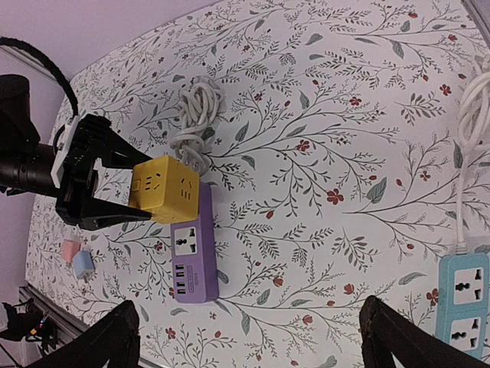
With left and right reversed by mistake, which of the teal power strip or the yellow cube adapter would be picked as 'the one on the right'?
the yellow cube adapter
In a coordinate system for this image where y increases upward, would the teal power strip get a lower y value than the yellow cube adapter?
yes
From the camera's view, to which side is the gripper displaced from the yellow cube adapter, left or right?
right
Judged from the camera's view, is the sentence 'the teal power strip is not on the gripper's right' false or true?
false
